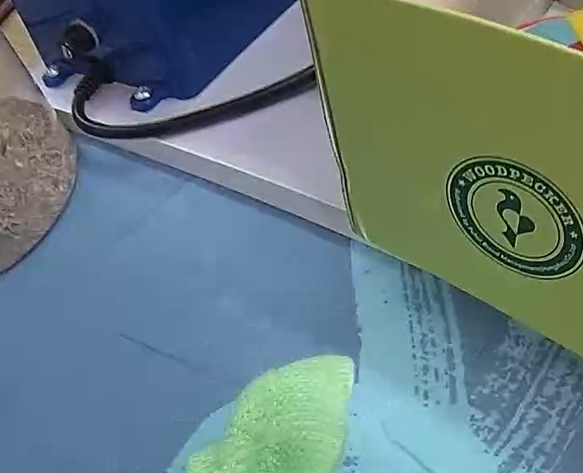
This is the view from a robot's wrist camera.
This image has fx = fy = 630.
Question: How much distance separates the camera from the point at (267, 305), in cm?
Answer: 20.5

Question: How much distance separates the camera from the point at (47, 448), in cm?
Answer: 18.8

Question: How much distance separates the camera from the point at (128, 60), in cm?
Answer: 25.0

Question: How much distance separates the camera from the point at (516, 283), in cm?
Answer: 15.6

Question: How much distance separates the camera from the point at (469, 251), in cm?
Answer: 16.0

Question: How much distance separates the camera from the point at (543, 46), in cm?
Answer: 10.1

